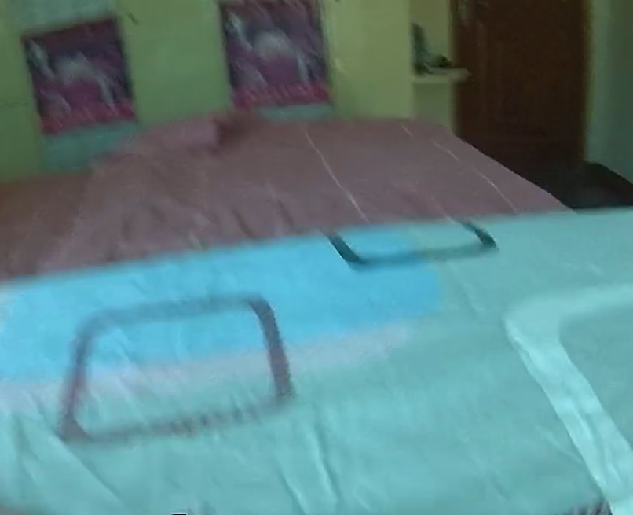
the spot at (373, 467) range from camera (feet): 0.7
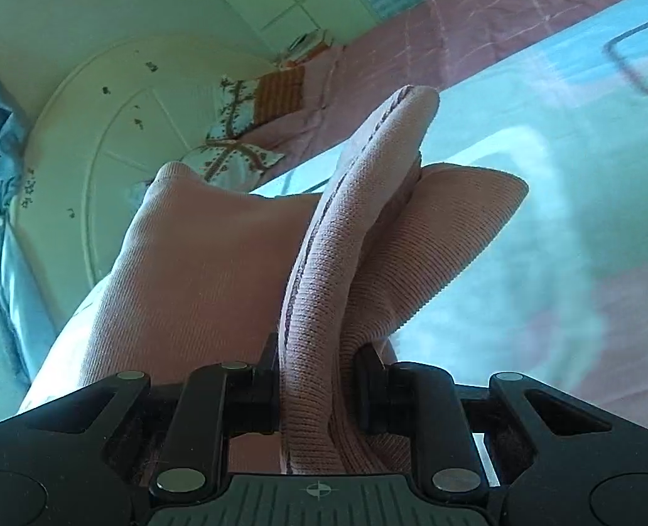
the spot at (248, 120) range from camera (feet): 5.3
